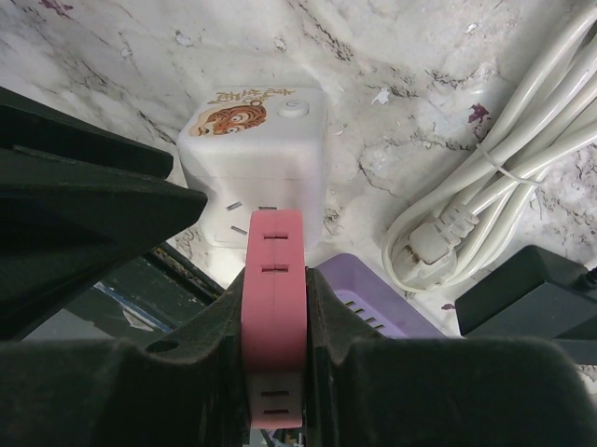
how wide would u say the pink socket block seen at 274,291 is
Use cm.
1.6 cm
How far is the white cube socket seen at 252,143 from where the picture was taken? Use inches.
5.3 in
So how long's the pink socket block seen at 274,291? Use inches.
2.6 in
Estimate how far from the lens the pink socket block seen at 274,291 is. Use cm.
9.7 cm
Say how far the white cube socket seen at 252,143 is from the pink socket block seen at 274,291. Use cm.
6.1 cm
